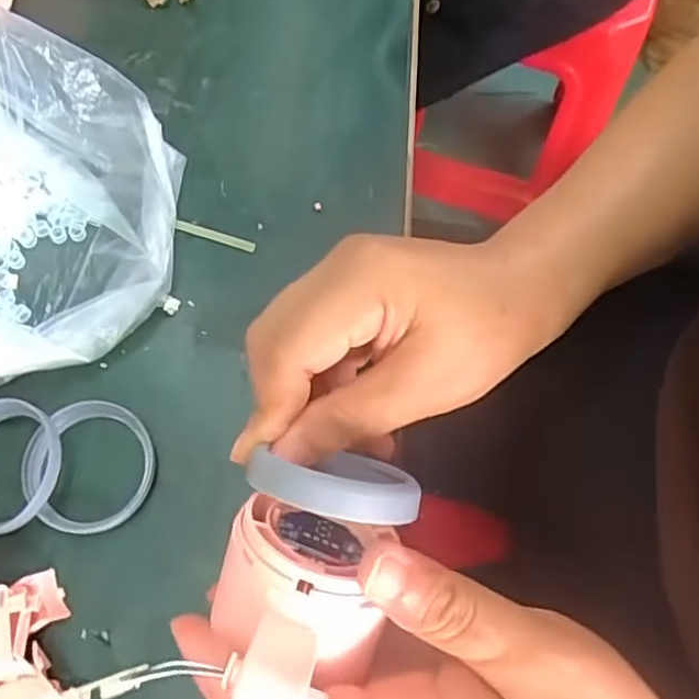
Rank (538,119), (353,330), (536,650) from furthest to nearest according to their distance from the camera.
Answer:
1. (538,119)
2. (353,330)
3. (536,650)

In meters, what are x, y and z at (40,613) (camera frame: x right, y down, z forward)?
(-0.127, 0.108, 0.269)

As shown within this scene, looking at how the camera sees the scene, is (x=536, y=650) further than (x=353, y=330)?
No

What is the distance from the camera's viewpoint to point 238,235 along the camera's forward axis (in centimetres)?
35.2

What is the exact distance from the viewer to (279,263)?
0.349 metres

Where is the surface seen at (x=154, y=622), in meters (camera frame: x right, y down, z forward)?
(-0.083, 0.116, 0.284)

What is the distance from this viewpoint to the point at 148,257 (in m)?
0.327

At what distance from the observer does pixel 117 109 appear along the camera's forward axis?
0.343m

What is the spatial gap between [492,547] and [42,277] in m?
0.359

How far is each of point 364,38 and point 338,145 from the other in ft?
0.266

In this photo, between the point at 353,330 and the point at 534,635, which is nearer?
the point at 534,635

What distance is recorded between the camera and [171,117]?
38.0 centimetres

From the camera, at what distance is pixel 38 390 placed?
317 mm

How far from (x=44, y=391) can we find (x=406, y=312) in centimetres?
19.1

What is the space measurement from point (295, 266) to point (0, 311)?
0.153 meters

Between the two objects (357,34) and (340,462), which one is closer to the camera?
(340,462)

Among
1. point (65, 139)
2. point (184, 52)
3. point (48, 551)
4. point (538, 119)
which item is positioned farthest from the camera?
point (538, 119)

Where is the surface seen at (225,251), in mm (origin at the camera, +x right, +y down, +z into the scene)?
(-67, -52, 351)

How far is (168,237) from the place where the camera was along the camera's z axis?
1.092 ft

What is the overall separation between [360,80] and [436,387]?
0.230 m

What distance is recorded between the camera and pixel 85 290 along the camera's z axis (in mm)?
326

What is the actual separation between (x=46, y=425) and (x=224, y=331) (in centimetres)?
9.4

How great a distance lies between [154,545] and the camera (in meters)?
0.296
